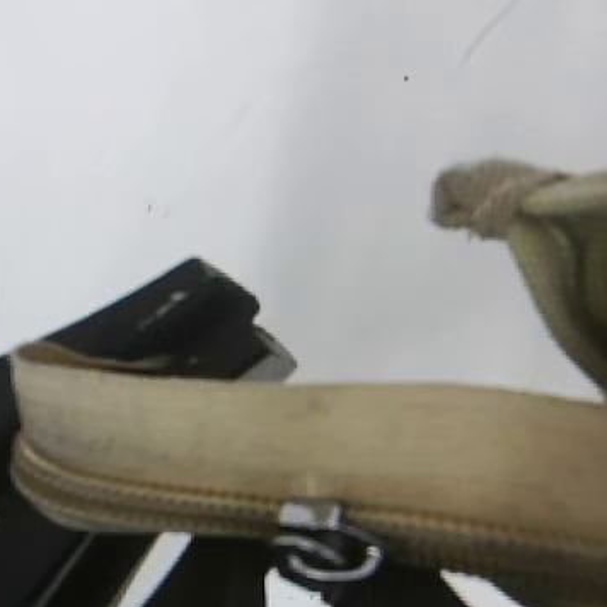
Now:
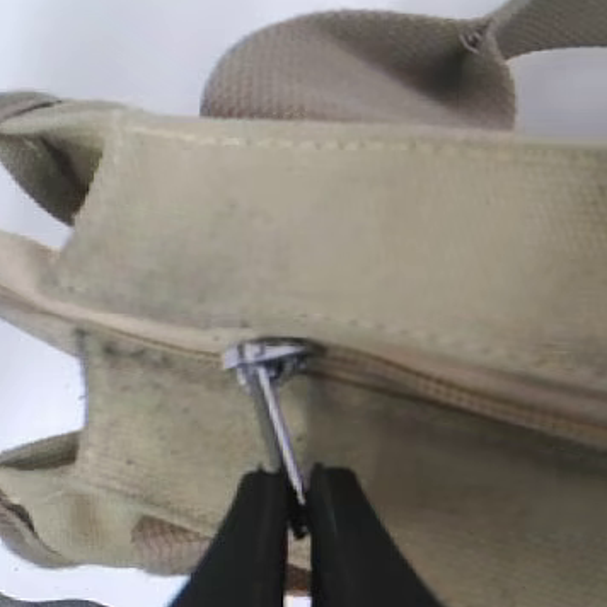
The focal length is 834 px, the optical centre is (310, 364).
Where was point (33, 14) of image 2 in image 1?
[253, 163]
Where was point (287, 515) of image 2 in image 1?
on the gripper
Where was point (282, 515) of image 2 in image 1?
on the gripper
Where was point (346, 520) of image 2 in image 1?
on the gripper
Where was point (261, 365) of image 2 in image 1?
out of view
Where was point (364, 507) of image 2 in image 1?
on the gripper
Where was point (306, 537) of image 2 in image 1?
on the gripper
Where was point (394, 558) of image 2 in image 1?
on the gripper
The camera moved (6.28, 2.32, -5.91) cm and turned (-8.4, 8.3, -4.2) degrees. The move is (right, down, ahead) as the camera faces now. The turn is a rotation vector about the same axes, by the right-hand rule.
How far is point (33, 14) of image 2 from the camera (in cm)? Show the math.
Same point in image 1: (253, 163)
Lens distortion: small
With the camera's turn undone = (253, 163) rotated by (8.4, -8.3, 4.2) degrees = (144, 14)
Parallax in x = 144 - 33 = 111 px
Pixels from centre = 144 - 310 = -166 px
Depth = (focal length * move right - pixels from centre * move ahead) / parallax = (834 * 6.28 - (-166) * (-5.91)) / 111 = (5237.52 - 981.06) / 111 = 4256.46 / 111 = 38.3 cm
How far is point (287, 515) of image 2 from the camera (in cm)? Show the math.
Same point in image 1: it moves with the camera, so can't triangulate
Depth: about 10.4 cm
